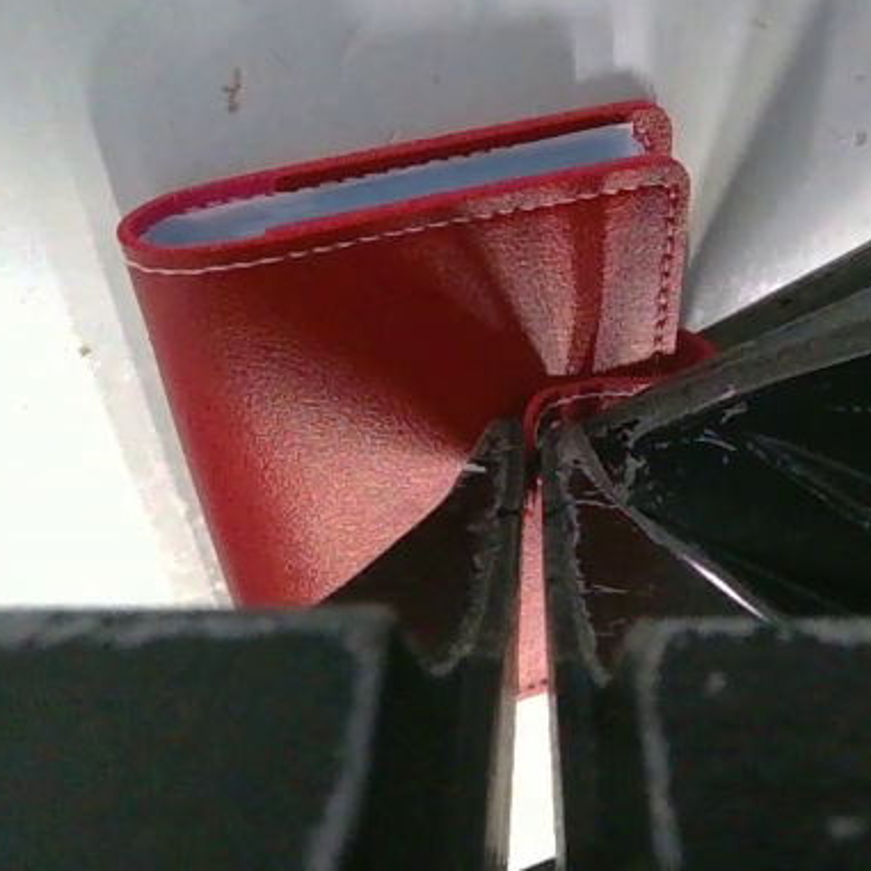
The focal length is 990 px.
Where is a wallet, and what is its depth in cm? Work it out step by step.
Position in the image: (401, 293)
Endpoints: (175, 418), (681, 266)
Size in the image = √((681 - 175)² + (418 - 266)²) = 528 px
Real size ≈ 7.4 cm
Depth = focal length · real size / size in the image = 990 · 7.4 / 528 = 13.9 cm
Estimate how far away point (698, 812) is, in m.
0.030
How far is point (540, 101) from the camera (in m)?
0.140
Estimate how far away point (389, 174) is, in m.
0.134
